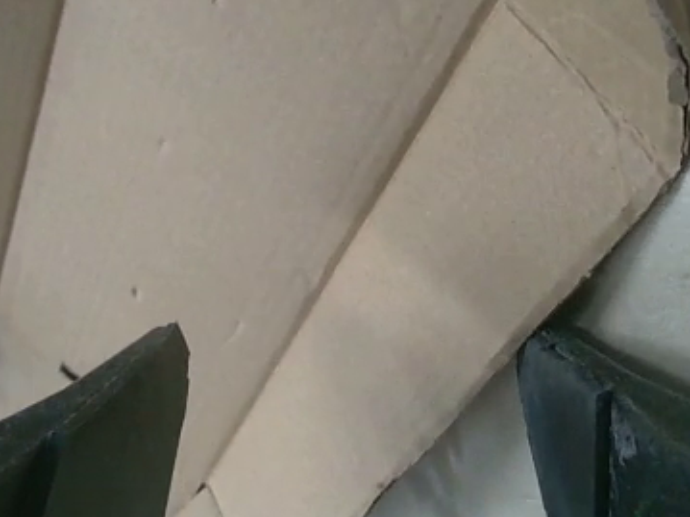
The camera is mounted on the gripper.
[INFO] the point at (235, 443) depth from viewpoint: 22.9 cm
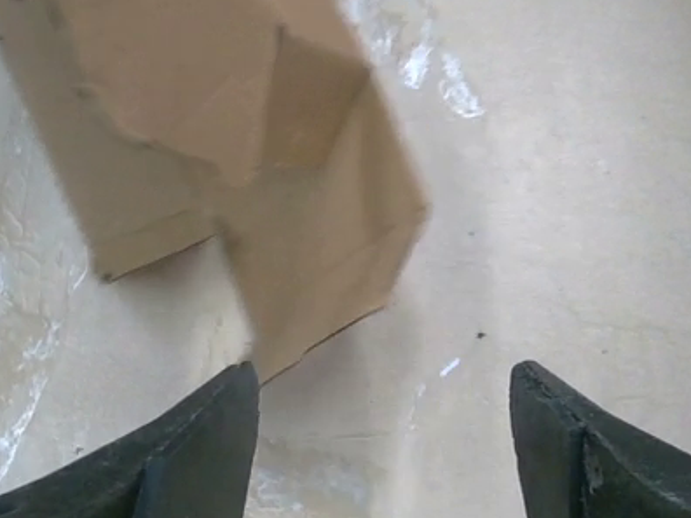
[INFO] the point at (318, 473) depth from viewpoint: 24.3 cm
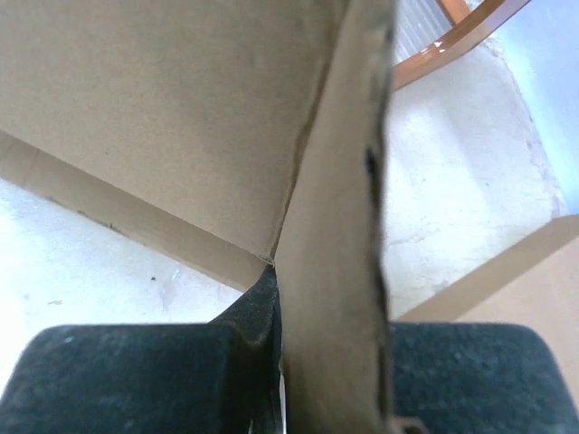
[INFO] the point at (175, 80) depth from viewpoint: 11.5 cm
